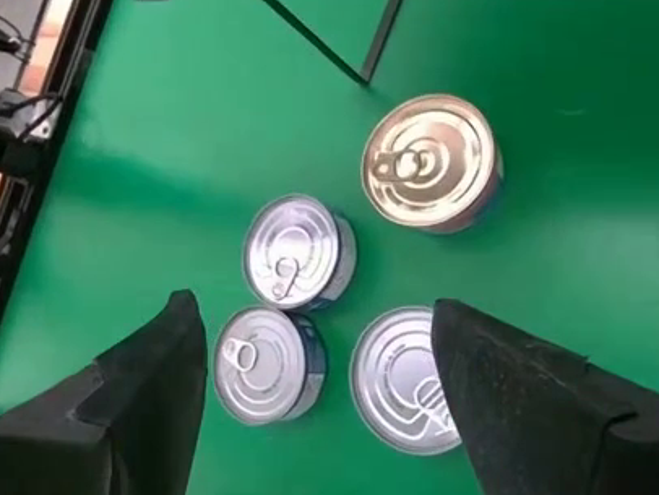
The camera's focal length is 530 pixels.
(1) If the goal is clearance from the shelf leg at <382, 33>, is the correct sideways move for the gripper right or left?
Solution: left
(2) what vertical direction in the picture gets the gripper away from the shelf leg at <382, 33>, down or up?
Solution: down
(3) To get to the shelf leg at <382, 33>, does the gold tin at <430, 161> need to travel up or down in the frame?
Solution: up
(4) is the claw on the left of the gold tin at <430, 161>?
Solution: Yes.
